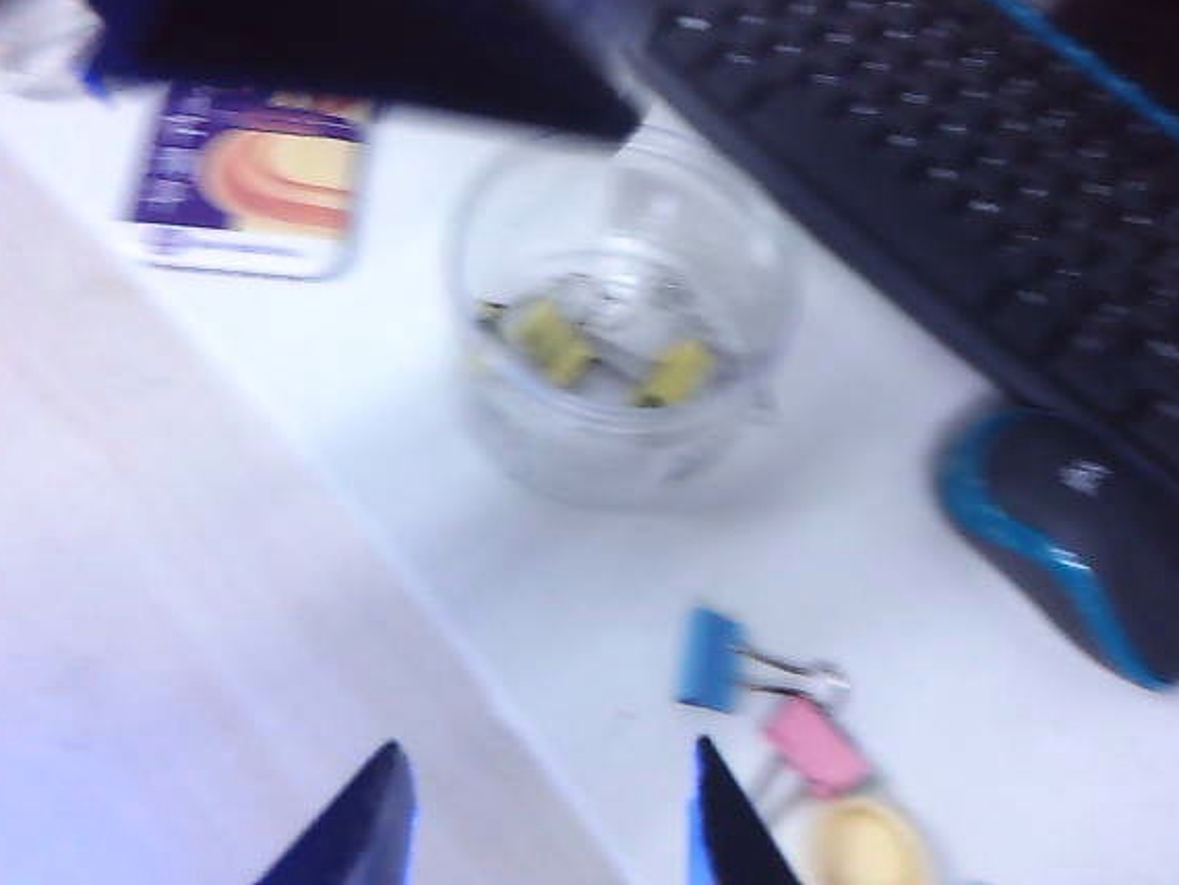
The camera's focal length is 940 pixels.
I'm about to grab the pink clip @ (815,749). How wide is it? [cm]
The pink clip @ (815,749): about 1.7 cm.

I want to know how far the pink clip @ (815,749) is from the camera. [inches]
That's 10.3 in.

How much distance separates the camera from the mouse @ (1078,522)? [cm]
Approximately 27.8 cm.

